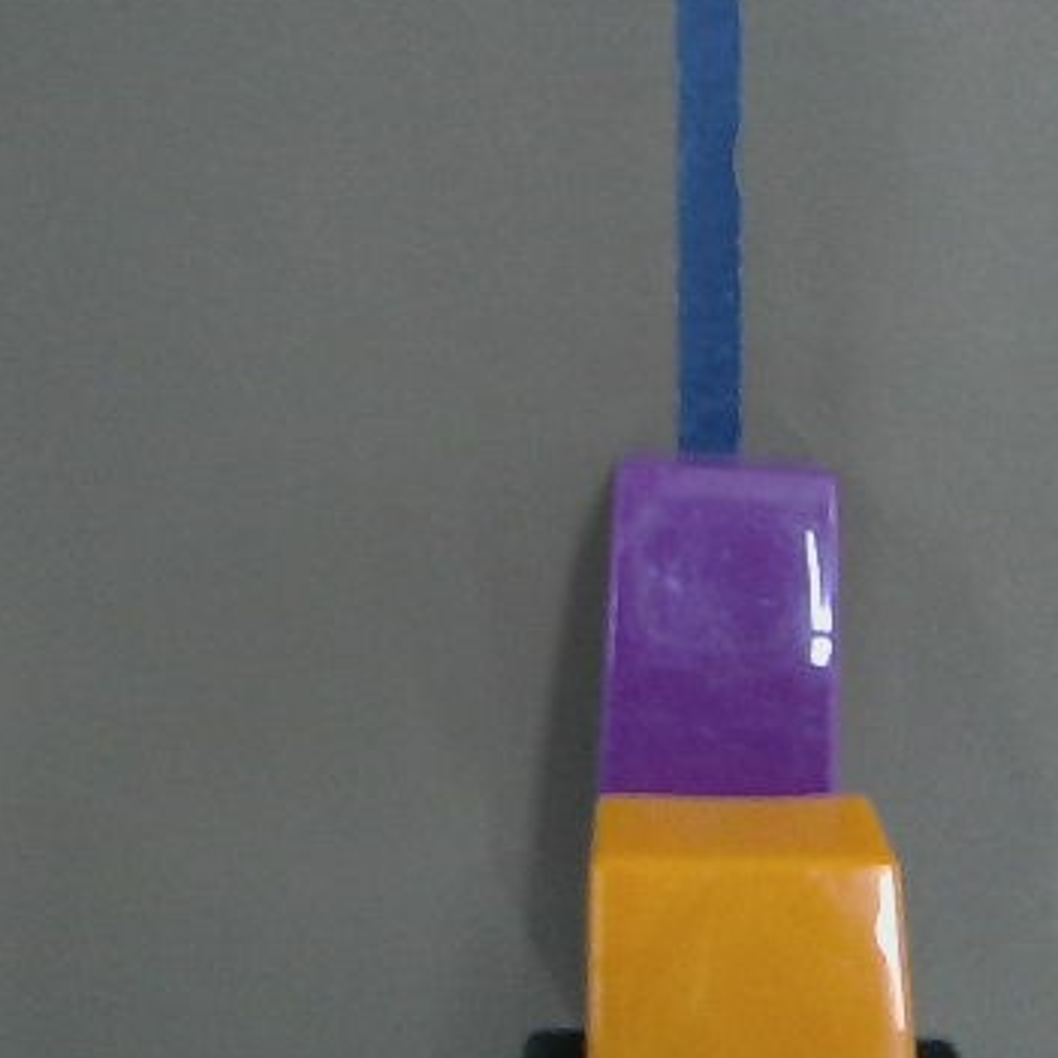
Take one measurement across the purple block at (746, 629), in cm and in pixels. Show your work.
Actual span ≈ 3.1 cm
Opposite edges: (609, 625), (835, 633)
Apparent span = √((835 − 609)² + (633 − 625)²) = 226 px
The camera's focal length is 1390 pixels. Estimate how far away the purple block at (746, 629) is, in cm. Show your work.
Depth = focal length × actual span ÷ apparent span = 1390 × 3.1 ÷ 226 = 19.1 cm
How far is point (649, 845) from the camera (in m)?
0.145
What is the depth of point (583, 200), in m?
0.214
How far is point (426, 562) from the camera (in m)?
0.216
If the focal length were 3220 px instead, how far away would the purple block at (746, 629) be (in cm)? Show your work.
Depth = focal length × actual span ÷ apparent span = 3220 × 3.1 ÷ 226 = 44.2 cm
